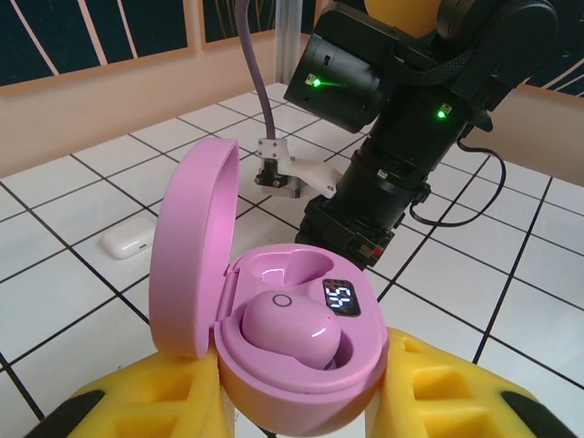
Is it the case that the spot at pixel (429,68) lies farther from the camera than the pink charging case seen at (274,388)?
yes

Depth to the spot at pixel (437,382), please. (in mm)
Around 71 millimetres.

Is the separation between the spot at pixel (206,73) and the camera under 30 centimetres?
no

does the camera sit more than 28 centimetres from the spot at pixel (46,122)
yes

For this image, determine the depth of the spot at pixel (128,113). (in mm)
613 millimetres, roughly.

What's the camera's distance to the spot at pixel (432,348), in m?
The spot at pixel (432,348) sits about 0.078 metres away.

